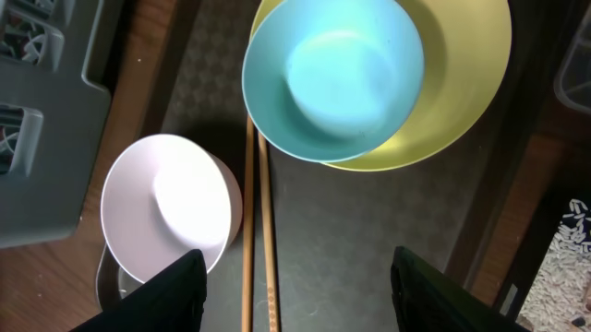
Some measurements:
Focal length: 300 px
Input: Is the light blue bowl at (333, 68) higher or lower than the gripper's aim point in the wrist camera, and by what distance? A rough figure will do. Answer in a sentence.
Output: The light blue bowl is 41 mm up.
Input: is the light blue bowl left of the jaws
(Y/N)
Output: N
Input: Quick check: fingertips to the light blue bowl, along the approach axis, how far? A rough figure will do. Tell me briefly.
Output: Still 182 mm.
